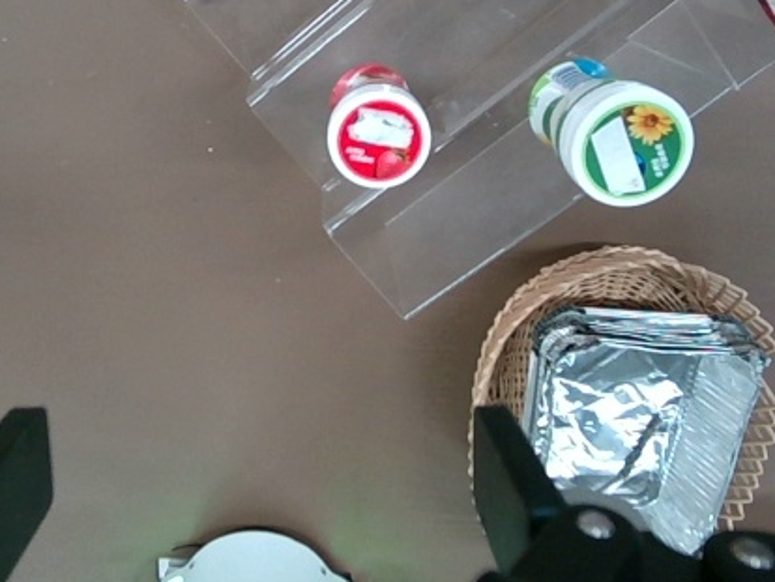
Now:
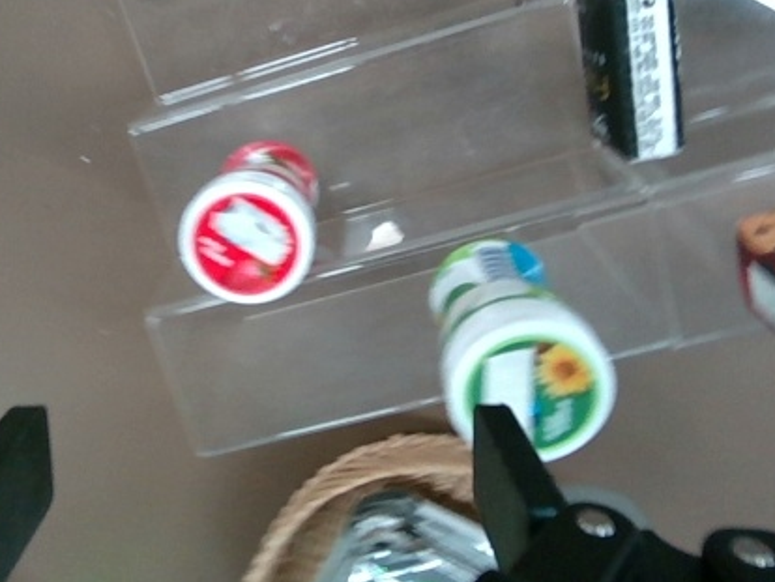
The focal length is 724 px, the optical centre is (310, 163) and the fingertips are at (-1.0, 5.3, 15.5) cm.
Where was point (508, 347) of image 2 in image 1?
[602, 122]
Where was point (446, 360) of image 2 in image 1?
[561, 154]
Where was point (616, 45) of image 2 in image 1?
out of view
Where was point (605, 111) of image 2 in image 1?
out of view
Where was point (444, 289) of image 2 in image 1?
[538, 114]
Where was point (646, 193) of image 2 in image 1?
out of view
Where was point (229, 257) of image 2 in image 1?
[371, 155]
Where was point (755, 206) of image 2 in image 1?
out of view
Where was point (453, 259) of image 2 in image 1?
[537, 90]
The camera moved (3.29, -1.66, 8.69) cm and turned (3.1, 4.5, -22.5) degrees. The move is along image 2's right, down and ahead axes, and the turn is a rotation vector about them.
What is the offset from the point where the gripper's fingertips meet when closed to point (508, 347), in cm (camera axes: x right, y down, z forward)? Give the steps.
Same point in image 1: (602, 122)
Lens distortion: small
With the camera's turn undone = (602, 122) rotated by (-3.1, -4.5, 22.5) degrees = (526, 262)
Parallax in y = 262 - 347 = -85 px
Pixels from centre = 262 - 163 = 99 px
Depth = (focal length * move down - pixels from centre * move ahead) / parallax = (724 * (-1.66) - 99 * 8.69) / (-85) = (-1201.84 - 860.31) / (-85) = -2062.15 / (-85) = 24.3 cm
Right of the camera = (x - centre x) * depth / focal length = (508 - 310) * 24.3 / 724 = 6.6 cm
Down from the camera = (y - centre y) * depth / focal length = (347 - 163) * 24.3 / 724 = 6.2 cm
From the fingertips = (right, down, depth) - fingertips = (6.6, 6.2, 24.3) - (-1.0, 5.3, 15.5) = (7.6, 0.9, 8.8) cm
If I closed now, would that point be between the fingertips? no
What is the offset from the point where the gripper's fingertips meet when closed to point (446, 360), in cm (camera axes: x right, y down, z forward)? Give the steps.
Same point in image 1: (561, 154)
Lens distortion: small
With the camera's turn undone = (561, 154) rotated by (-3.1, -4.5, 22.5) degrees = (478, 276)
Parallax in y = 276 - 360 = -84 px
Pixels from centre = 276 - 163 = 113 px
Depth = (focal length * move down - pixels from centre * move ahead) / parallax = (724 * (-1.66) - 113 * 8.69) / (-84) = (-1201.84 - 981.97) / (-84) = -2183.81 / (-84) = 26.0 cm
Right of the camera = (x - centre x) * depth / focal length = (446 - 310) * 26.0 / 724 = 4.9 cm
Down from the camera = (y - centre y) * depth / focal length = (360 - 163) * 26.0 / 724 = 7.1 cm
From the fingertips = (right, down, depth) - fingertips = (4.9, 7.1, 26.0) - (-1.0, 5.3, 15.5) = (5.9, 1.8, 10.5) cm
If I closed now, would that point be between the fingertips? no
